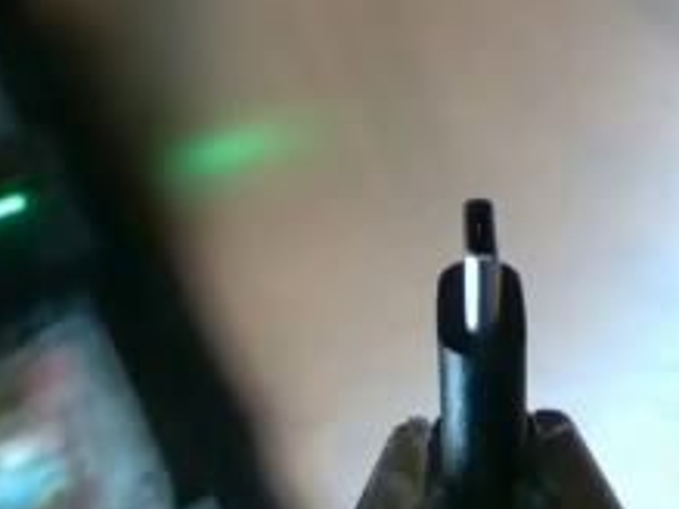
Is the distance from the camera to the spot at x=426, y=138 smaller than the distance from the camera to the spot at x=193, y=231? yes
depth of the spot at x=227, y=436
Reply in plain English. From the lens, the spot at x=227, y=436 is about 11.9 inches away.
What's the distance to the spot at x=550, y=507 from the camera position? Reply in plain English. Along the camera's viewing axis, the spot at x=550, y=507 is 3.1 inches out.
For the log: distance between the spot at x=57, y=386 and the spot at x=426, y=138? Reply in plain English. Straight-line distance, the spot at x=57, y=386 to the spot at x=426, y=138: 7.2 inches.
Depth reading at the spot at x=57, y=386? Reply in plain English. Along the camera's viewing axis, the spot at x=57, y=386 is 12.4 inches out.
